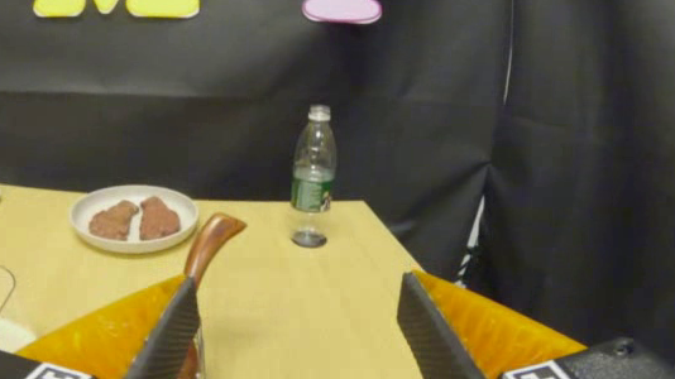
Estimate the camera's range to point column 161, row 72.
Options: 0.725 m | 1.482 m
0.725 m
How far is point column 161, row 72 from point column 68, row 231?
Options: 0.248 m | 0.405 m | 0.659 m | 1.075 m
0.405 m
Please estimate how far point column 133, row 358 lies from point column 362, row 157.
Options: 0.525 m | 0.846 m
0.846 m
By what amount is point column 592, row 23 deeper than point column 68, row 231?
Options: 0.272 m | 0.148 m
0.148 m
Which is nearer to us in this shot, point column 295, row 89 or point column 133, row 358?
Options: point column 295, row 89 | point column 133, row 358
point column 133, row 358
